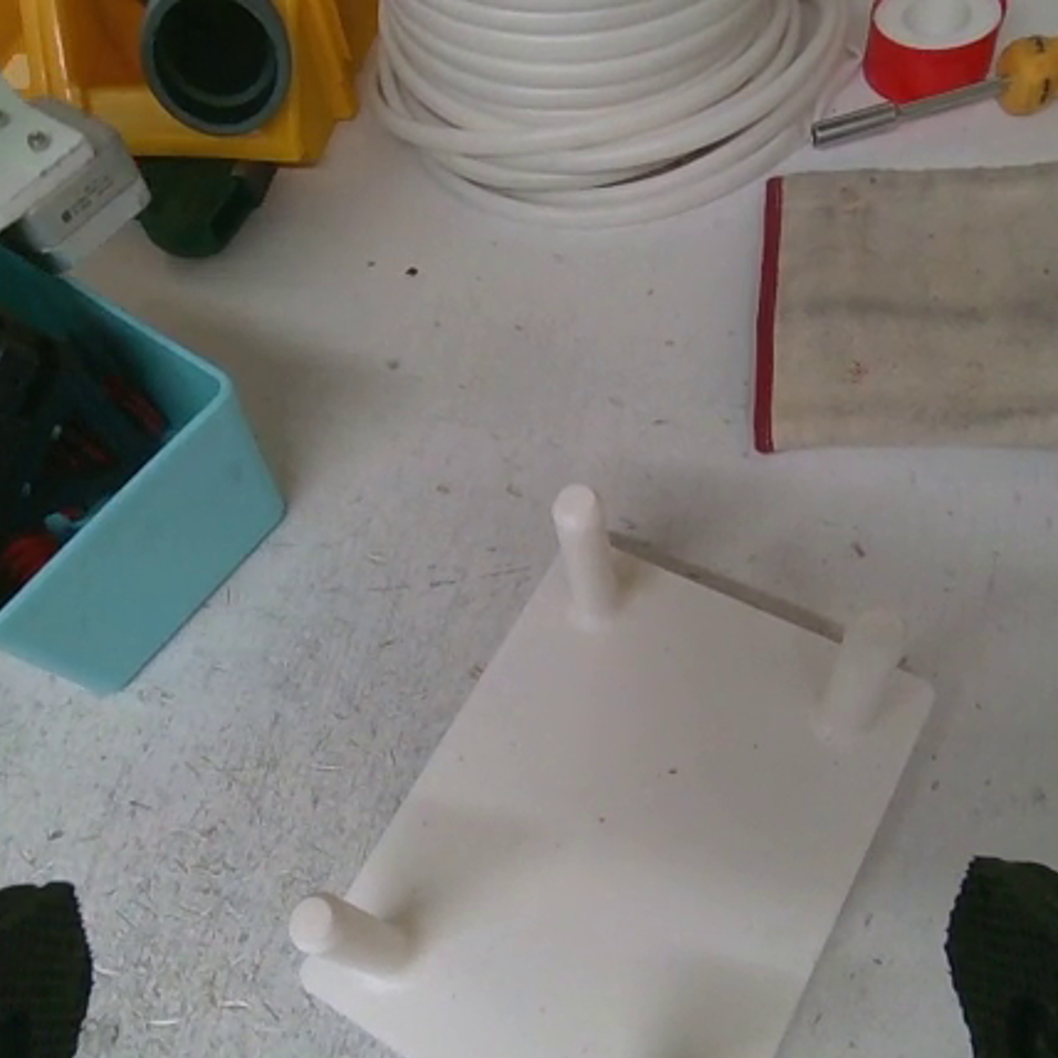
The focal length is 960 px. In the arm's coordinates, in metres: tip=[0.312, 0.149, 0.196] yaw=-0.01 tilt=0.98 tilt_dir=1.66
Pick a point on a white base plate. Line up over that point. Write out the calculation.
White base plate: pixel (614, 866)
Where the gripper would land: (607, 1042)
Offset right in the image ≈ 0.005 m
Offset up in the image ≈ 0.044 m
Image right, in the arm's axes = (cos(yaw), sin(yaw)) = (cos(-0.01), sin(-0.01)) = (1.000, -0.010)
Image up, in the arm's axes = (-sin(yaw), cos(yaw)) = (0.010, 1.000)
Move = offset right × image right + offset up × image up = 0.005 × (1.000, -0.010) + 0.044 × (0.010, 1.000) = (0.005, 0.044) m
Goal = tip + move = (0.312, 0.149) + (0.005, 0.044) = (0.317, 0.193) m
Length of the move = √(0.005² + 0.044²) = 0.044 m
Lined up already (within 0.02 m)? 0.044 ≥ 0.02, so no
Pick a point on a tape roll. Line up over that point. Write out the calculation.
Tape roll: pixel (928, 48)
Where the gripper would land: (607, 1042)
Offset right in the image ≈ 0.146 m
Offset up in the image ≈ 0.349 m
Image right, in the arm's axes = (cos(yaw), sin(yaw)) = (cos(-0.01), sin(-0.01)) = (1.000, -0.010)
Image up, in the arm's axes = (-sin(yaw), cos(yaw)) = (0.010, 1.000)
Move = offset right × image right + offset up × image up = 0.146 × (1.000, -0.010) + 0.349 × (0.010, 1.000) = (0.149, 0.348) m
Goal = tip + move = (0.312, 0.149) + (0.149, 0.348) = (0.461, 0.497) m
Length of the move = √(0.149² + 0.348²) = 0.379 m
Lined up already (within 0.02 m)? 0.379 ≥ 0.02, so no
